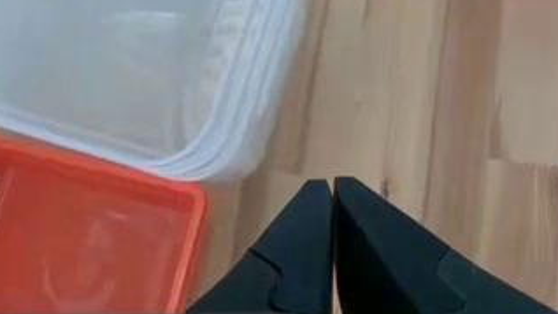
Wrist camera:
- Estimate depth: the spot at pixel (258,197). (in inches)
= 14.5
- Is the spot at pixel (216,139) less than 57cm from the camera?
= yes
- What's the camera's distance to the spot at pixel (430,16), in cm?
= 37.0
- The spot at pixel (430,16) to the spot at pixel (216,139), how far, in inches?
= 8.0
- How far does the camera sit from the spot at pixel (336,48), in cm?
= 37.6
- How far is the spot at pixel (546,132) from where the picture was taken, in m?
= 0.346
